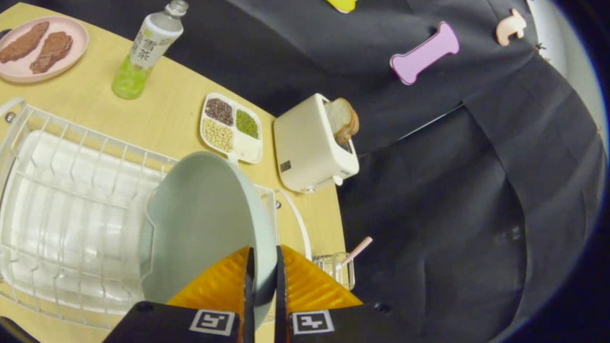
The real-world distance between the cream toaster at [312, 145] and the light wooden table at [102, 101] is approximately 44.9 cm.
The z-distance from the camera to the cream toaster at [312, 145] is 51.5 cm.
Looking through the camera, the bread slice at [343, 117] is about 51.6 cm away.
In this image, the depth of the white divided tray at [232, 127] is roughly 51.3 cm.
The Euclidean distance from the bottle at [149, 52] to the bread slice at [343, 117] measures 42.1 cm.
